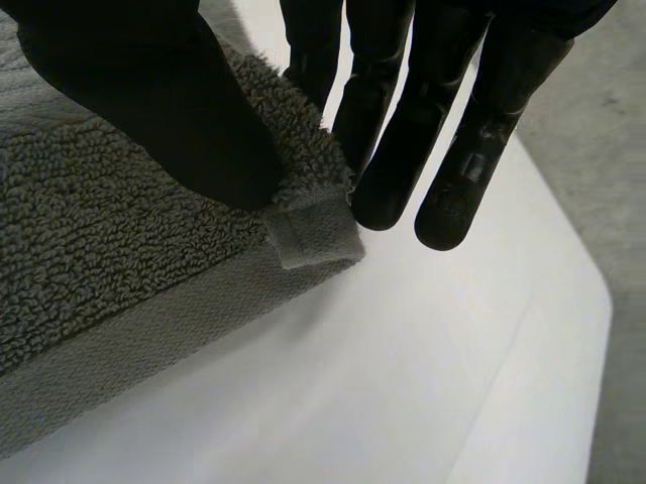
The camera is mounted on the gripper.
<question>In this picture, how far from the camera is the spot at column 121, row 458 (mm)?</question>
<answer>134</answer>
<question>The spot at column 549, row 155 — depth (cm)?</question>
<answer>53.9</answer>
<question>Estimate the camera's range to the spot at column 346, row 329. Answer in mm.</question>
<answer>215</answer>
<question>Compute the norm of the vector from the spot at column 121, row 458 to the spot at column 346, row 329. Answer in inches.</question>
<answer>4.7</answer>
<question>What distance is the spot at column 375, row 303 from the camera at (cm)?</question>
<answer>23.6</answer>
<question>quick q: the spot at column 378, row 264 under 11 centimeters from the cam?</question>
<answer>nope</answer>
